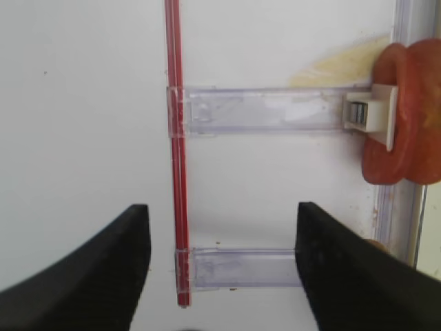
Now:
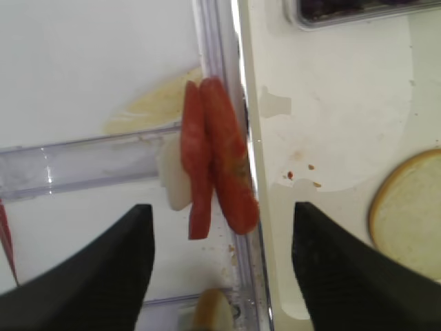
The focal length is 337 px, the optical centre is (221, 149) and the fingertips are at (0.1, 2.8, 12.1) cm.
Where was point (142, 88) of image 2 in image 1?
[333, 49]
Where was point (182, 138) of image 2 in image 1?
[399, 91]
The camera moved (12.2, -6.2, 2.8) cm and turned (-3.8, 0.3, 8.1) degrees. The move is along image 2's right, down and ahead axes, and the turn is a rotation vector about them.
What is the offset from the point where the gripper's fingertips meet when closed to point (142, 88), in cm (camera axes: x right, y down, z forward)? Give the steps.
In image 1: (333, 49)
Lens distortion: small
With the camera's turn undone = (333, 49) rotated by (3.8, -0.3, -8.1) degrees = (317, 9)
Disparity in x = 317 - 142 = 175 px
Pixels from centre = 317 - 221 = 96 px
Depth = (focal length · move right - pixels from centre · move ahead) / disparity = (337 · 12.2 - 96 · 2.8) / 175 = (4111.4 - 268.8) / 175 = 3842.6 / 175 = 22.0 cm
Right of the camera = (x - centre x) · depth / focal length = (142 - 221) · 22.0 / 337 = -5.2 cm
Down from the camera = (y - centre y) · depth / focal length = (88 - 149) · 22.0 / 337 = -4.0 cm
Offset = (right, down, depth) - fingertips = (-5.2, -4.0, 22.0) - (0.1, 2.8, 12.1) = (-5.3, -6.8, 9.9) cm
If I closed now, would that point be between the fingertips? no
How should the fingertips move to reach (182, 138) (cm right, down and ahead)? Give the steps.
In image 1: (399, 91)
Lens distortion: small
With the camera's turn undone = (399, 91) rotated by (3.8, -0.3, -8.1) degrees = (388, 43)
Disparity in x = 388 - 182 = 206 px
Pixels from centre = 388 - 221 = 167 px
Depth = (focal length · move right - pixels from centre · move ahead) / disparity = (337 · 12.2 - 167 · 2.8) / 206 = (4111.4 - 467.6) / 206 = 3643.8 / 206 = 17.7 cm
Right of the camera = (x - centre x) · depth / focal length = (182 - 221) · 17.7 / 337 = -2.0 cm
Down from the camera = (y - centre y) · depth / focal length = (138 - 149) · 17.7 / 337 = -0.6 cm
Offset = (right, down, depth) - fingertips = (-2.0, -0.6, 17.7) - (0.1, 2.8, 12.1) = (-2.1, -3.4, 5.6) cm
If I closed now, would that point be between the fingertips? no
